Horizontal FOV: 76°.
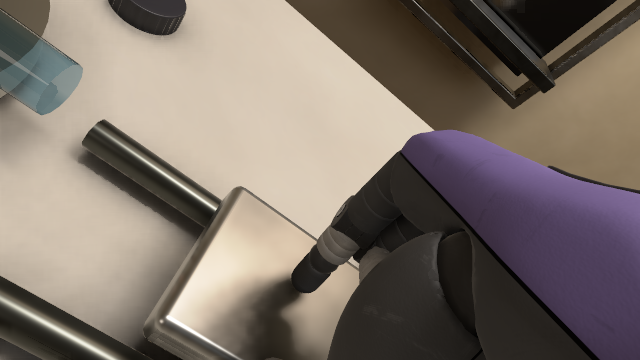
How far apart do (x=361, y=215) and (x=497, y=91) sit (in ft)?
4.35

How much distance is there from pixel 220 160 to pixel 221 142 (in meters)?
0.02

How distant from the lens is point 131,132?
0.806ft

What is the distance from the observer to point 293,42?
0.42 metres

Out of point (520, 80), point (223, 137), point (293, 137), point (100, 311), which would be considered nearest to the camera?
point (100, 311)

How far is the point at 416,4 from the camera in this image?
1212 millimetres

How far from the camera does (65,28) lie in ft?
0.84

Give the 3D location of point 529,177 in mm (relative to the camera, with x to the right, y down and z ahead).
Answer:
(41, 0, 81)

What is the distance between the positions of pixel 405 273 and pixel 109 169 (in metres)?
0.20

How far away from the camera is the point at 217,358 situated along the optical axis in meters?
0.15

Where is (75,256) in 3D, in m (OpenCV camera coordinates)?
(-0.114, 0.036, 0.191)

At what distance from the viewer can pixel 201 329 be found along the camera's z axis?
0.15 metres

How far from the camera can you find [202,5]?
36.1 cm

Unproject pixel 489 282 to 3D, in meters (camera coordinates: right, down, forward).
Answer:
(0.028, 0.017, 0.068)

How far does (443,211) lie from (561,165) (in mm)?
1861

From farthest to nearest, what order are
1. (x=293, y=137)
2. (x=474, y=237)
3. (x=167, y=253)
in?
(x=293, y=137) → (x=167, y=253) → (x=474, y=237)

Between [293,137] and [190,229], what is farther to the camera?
[293,137]

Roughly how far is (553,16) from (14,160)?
1.35m

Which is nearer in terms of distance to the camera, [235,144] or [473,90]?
[235,144]

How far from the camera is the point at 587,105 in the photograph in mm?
1507

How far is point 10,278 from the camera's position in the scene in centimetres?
17.1

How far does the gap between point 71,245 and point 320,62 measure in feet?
1.02

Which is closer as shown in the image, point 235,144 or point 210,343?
point 210,343
